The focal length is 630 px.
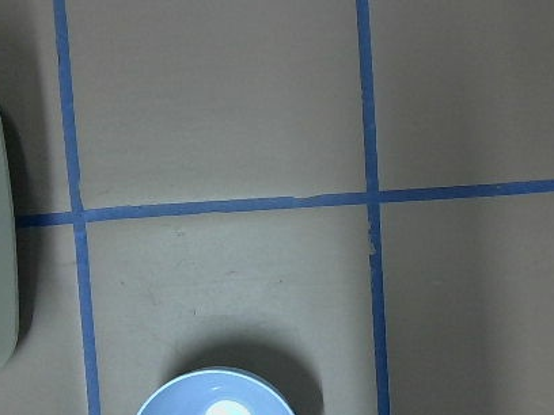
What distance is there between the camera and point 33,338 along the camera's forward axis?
53.3 cm

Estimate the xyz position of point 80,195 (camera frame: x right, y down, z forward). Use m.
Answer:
(-0.159, -0.009, 0.521)

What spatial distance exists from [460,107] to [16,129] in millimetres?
357

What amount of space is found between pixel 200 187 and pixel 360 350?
0.187m

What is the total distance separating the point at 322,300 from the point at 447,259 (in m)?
0.107

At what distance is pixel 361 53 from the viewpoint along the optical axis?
0.495 meters

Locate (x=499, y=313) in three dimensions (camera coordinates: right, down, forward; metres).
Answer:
(0.181, 0.087, 0.502)

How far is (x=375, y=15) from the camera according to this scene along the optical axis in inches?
19.35

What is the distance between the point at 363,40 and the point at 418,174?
0.116 metres

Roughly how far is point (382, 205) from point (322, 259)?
66mm

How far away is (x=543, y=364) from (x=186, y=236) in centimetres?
31.1

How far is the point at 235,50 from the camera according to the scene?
0.502m

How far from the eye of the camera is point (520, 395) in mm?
506

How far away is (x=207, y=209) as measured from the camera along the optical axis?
51.4 centimetres

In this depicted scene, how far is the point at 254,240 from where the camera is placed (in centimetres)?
51.3

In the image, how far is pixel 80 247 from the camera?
1.720 ft

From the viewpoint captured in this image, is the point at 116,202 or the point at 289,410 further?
the point at 116,202

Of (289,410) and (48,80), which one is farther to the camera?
(48,80)

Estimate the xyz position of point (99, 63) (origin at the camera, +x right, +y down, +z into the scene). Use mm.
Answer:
(-141, -115, 511)

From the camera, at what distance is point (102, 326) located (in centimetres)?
52.8
